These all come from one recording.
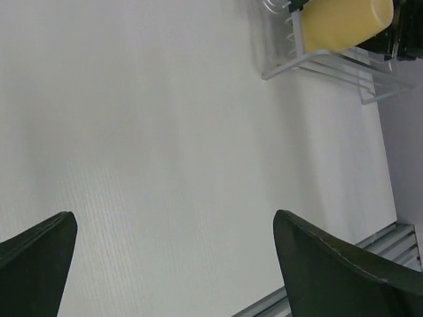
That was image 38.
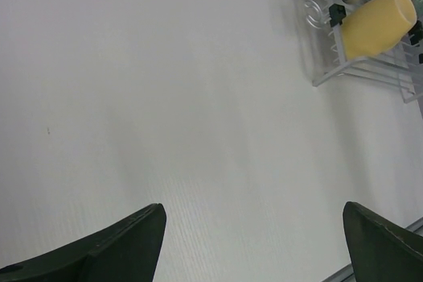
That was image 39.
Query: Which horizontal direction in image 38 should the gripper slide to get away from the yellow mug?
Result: left
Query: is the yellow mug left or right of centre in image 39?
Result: right
